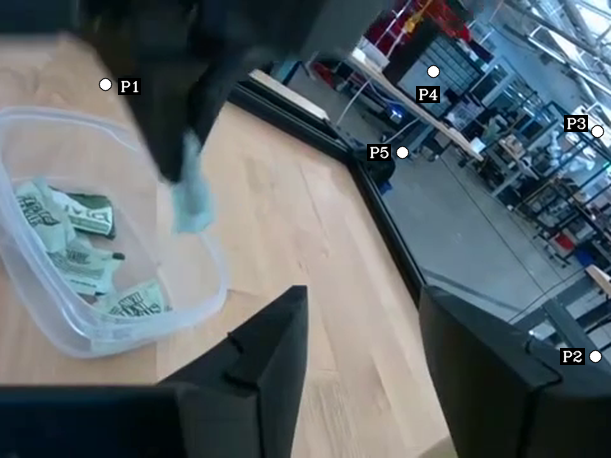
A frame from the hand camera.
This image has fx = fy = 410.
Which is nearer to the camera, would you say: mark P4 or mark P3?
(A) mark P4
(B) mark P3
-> (A)
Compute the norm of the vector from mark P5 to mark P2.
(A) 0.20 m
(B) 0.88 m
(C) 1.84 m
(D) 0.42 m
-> (C)
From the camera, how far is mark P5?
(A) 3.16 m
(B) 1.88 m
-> (A)
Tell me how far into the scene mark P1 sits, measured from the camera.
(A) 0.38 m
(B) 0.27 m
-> (A)
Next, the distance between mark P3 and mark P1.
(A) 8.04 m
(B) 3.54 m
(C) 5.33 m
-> (C)
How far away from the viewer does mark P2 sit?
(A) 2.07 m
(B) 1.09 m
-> (A)
